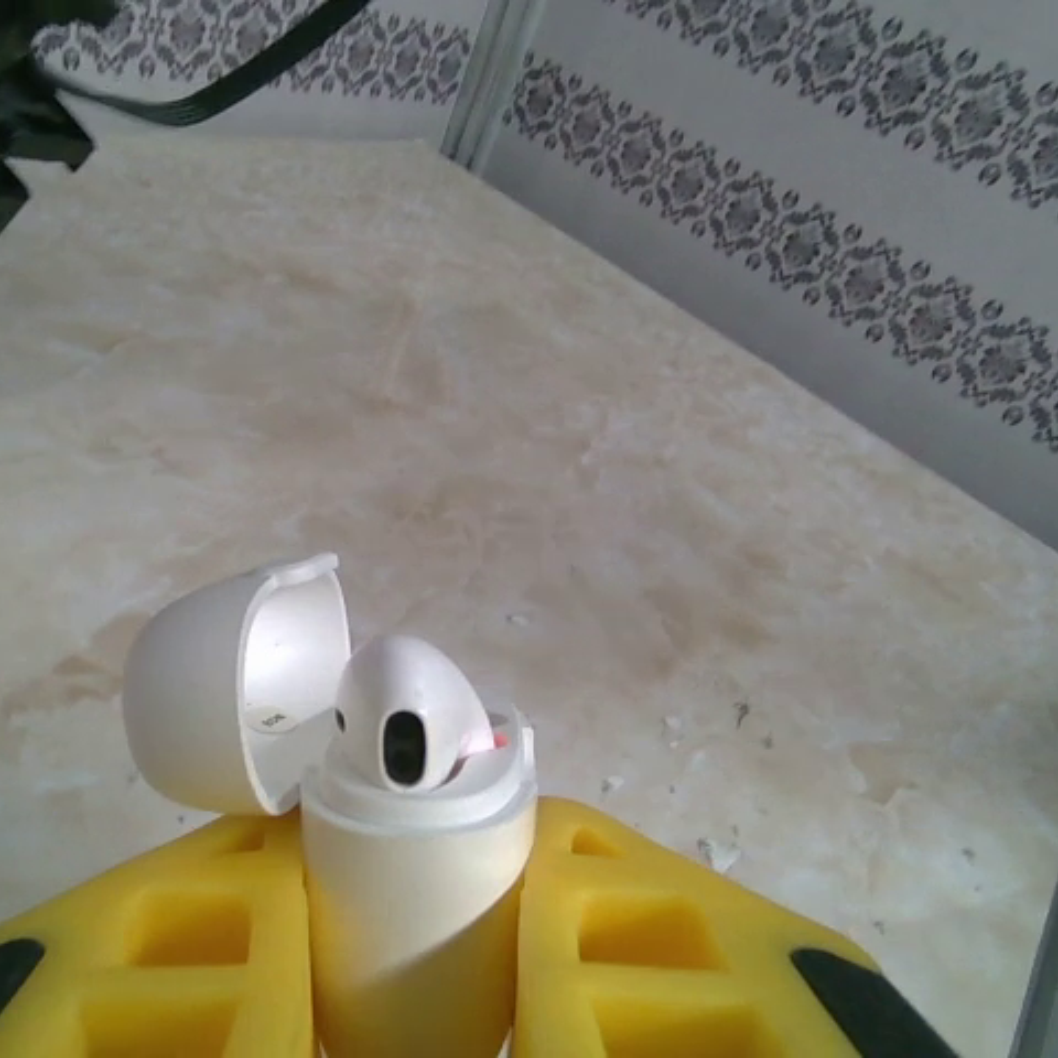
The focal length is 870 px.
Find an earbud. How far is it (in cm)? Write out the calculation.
Location: (411, 715)
Edges: (357, 650), (449, 777)
Apparent size = sqrt((449 - 357)**2 + (777 - 650)**2) = 157 px
Physical size ~ 1.3 cm
Distance = focal length * physical size / apparent size = 870 * 1.3 / 157 = 7.2 cm
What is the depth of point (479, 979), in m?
0.073
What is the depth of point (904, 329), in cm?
68.6
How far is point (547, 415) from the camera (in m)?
0.507
